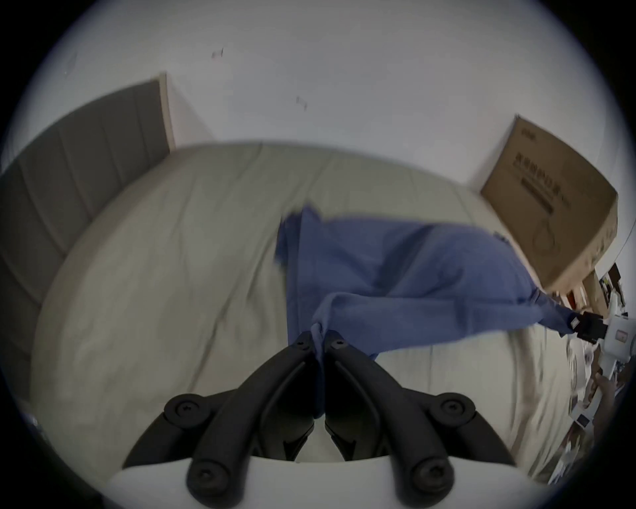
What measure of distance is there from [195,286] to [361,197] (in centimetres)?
36.5

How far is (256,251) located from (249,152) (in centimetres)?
43.6

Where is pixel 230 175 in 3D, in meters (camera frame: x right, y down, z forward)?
(-0.219, -0.198, 0.410)

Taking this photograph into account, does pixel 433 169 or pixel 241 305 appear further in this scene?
pixel 433 169

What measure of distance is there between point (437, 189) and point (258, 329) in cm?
66.1

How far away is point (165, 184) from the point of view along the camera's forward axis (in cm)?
37.3

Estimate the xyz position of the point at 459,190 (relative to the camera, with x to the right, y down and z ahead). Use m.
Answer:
(0.586, -0.269, 0.608)

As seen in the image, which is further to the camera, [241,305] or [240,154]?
[240,154]

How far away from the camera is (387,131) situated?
0.589 m

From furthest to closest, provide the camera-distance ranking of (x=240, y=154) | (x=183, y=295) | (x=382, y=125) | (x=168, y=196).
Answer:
1. (x=382, y=125)
2. (x=240, y=154)
3. (x=168, y=196)
4. (x=183, y=295)

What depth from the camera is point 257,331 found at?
19.2 centimetres

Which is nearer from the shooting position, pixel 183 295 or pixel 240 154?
pixel 183 295

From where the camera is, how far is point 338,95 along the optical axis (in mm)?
502

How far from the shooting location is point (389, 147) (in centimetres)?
63.7

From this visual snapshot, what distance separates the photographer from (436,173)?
67.7 centimetres

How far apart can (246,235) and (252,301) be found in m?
0.116

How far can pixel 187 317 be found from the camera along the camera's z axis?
18.6cm

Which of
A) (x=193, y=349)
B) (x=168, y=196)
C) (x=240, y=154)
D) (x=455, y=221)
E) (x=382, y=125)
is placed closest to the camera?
(x=193, y=349)

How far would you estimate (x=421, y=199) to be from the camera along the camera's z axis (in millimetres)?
454

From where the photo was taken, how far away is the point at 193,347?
0.165 m

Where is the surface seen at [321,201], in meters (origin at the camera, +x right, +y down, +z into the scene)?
(0.006, -0.108, 0.370)

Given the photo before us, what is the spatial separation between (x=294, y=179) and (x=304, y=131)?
0.349 meters

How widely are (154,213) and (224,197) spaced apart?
0.545ft
